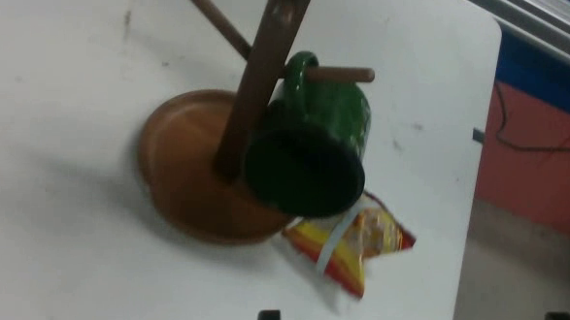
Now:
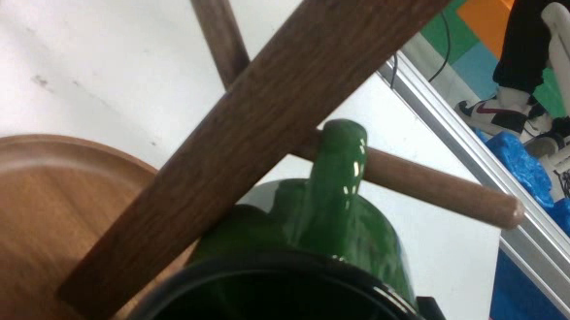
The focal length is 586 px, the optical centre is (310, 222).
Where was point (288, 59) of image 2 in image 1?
[262, 51]
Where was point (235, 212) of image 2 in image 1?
[269, 111]
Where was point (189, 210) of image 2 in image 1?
[251, 116]
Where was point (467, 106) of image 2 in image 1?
out of view
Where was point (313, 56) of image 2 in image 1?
[270, 48]
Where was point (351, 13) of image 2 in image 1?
[275, 31]
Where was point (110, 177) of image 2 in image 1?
[217, 106]
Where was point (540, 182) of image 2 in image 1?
out of view
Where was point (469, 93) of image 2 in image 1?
out of view
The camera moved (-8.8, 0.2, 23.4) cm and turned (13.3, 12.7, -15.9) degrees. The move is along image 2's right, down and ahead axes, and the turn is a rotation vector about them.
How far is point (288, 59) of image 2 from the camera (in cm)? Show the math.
In image 1: (262, 51)
Lens distortion: small
Corrected for the turn = (262, 51) rotated by (-13.3, -12.7, 15.9) degrees = (163, 163)
Disparity in x = 163 − 288 = -125 px
Pixels from centre = 163 − 310 = -147 px
Depth = (focal length × move right − pixels from centre × move ahead) / disparity = (586 × (-8.8) − (-147) × 23.4) / (-125) = (-5156.8 − (-3439.8)) / (-125) = -1717 / (-125) = 13.7 cm
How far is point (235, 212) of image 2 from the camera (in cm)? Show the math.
In image 1: (269, 111)
Lens distortion: small
Corrected for the turn = (269, 111) rotated by (-13.3, -12.7, 15.9) degrees = (152, 220)
Disparity in x = 152 − 235 = -83 px
Pixels from centre = 152 − 310 = -158 px
Depth = (focal length × move right − pixels from centre × move ahead) / disparity = (586 × (-8.8) − (-158) × 23.4) / (-83) = (-5156.8 − (-3697.2)) / (-83) = -1459.6 / (-83) = 17.6 cm
